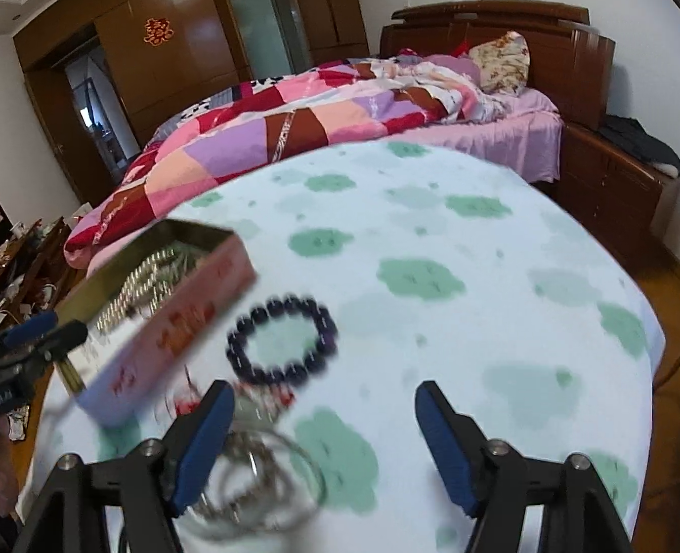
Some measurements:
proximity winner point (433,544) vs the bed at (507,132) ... point (433,544)
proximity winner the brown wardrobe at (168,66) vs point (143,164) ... point (143,164)
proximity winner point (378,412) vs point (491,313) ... point (378,412)
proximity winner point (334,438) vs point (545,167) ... point (334,438)
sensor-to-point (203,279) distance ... 23.1 cm
